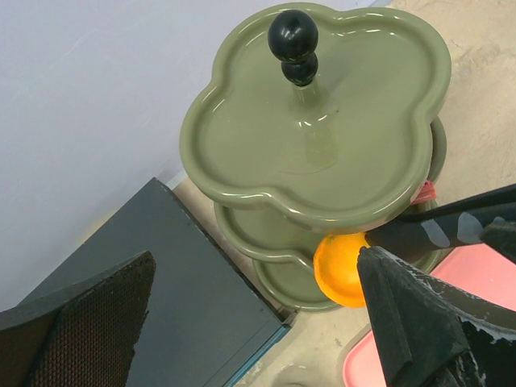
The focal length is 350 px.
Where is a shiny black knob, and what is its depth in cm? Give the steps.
Pixel: (293, 32)
Endpoints: (270, 48), (314, 48)
Apparent size = 314 - 270 = 44 px
Real size ≈ 2.6 cm
Depth = focal length * real size / apparent size = 350 * 2.6 / 44 = 20.7 cm
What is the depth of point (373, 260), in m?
0.132
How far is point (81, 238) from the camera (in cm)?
53.6
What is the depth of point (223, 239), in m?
0.502
